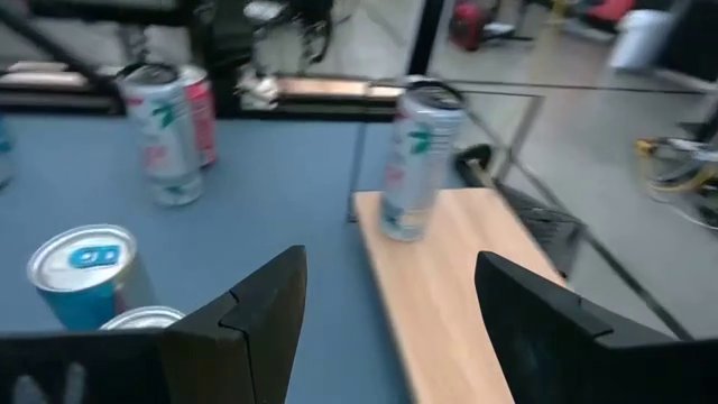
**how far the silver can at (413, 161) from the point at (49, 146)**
0.49 metres.

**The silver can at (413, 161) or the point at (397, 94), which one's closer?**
The silver can at (413, 161).

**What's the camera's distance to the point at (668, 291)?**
1.70 metres.

